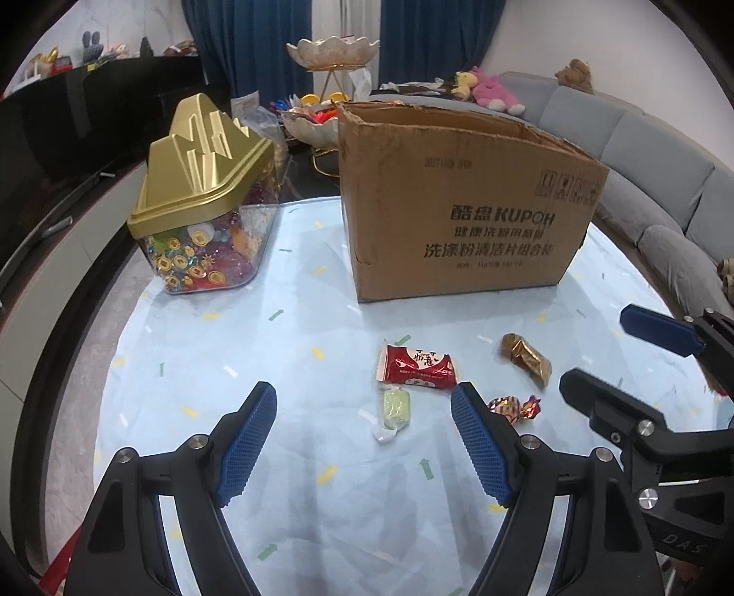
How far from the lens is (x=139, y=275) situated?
0.951m

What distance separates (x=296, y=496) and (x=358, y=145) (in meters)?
0.215

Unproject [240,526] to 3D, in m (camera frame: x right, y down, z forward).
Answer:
(-0.076, 0.133, 0.124)

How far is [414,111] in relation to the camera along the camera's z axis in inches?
9.62

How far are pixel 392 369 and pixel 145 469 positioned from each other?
0.517ft

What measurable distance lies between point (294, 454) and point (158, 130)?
178.0cm

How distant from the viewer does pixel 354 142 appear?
151 millimetres

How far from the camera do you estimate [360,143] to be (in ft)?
0.477

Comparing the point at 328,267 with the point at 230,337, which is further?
the point at 328,267

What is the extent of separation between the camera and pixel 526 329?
0.752 feet

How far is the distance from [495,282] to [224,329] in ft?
0.836

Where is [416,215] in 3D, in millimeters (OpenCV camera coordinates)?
(37, -67, 187)

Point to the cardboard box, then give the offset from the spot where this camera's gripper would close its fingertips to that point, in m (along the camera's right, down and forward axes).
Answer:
(464, 202), offset (0.072, -0.113, 0.051)

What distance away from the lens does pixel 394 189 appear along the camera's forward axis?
170 mm

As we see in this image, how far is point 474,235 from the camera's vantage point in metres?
0.204

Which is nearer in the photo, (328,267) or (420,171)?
(420,171)

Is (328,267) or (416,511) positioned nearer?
(416,511)

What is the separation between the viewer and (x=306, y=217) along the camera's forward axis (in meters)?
0.354
